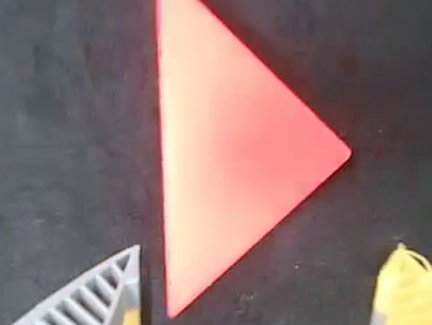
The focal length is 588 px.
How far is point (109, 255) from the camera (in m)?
0.171
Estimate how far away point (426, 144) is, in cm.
15.7
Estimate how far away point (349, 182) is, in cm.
16.0
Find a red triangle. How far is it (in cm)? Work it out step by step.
Location: (230, 143)
Edges: (161, 140), (333, 133)
Size in pixels = sqrt((333 - 161)**2 + (140 - 133)**2) = 172 px
Physical size ~ 4.6 cm
Distance = focal length * physical size / size in pixels = 588 * 4.6 / 172 = 15.7 cm
